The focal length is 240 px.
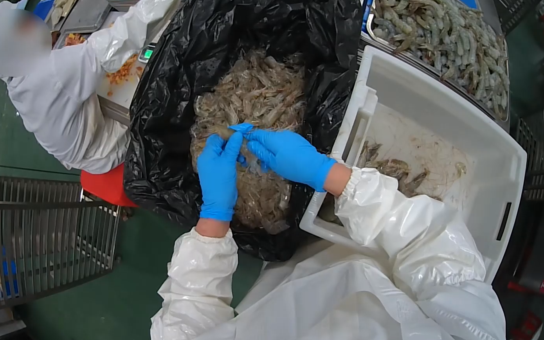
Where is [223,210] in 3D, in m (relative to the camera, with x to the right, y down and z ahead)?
(-0.068, 0.058, 0.335)

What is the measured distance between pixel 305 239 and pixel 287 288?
0.20 metres

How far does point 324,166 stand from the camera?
326mm

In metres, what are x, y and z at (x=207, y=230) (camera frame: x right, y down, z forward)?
(-0.092, 0.090, 0.337)

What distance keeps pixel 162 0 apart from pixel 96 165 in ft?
2.15

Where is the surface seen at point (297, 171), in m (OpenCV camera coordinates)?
(0.034, 0.002, 0.328)

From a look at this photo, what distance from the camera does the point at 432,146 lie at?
60.6 cm

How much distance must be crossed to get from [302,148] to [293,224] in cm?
16.0

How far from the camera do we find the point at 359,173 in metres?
0.32

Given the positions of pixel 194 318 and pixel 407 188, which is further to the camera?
pixel 407 188

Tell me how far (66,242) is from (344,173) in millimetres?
1307

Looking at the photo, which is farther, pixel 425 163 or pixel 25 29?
pixel 425 163

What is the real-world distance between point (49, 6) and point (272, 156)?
1899 mm

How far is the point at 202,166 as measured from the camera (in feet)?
1.13

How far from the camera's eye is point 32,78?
347mm

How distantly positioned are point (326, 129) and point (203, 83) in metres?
0.33

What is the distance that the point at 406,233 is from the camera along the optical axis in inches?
11.53

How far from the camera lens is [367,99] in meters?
0.44

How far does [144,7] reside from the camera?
0.47 meters

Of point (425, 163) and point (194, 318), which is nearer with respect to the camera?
point (194, 318)

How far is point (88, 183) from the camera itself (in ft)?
2.97
